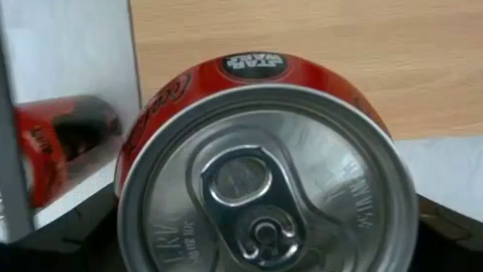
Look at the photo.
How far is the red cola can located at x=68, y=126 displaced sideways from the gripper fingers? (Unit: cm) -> Left: 10.4 cm
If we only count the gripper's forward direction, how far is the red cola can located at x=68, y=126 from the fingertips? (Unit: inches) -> 3.7 in
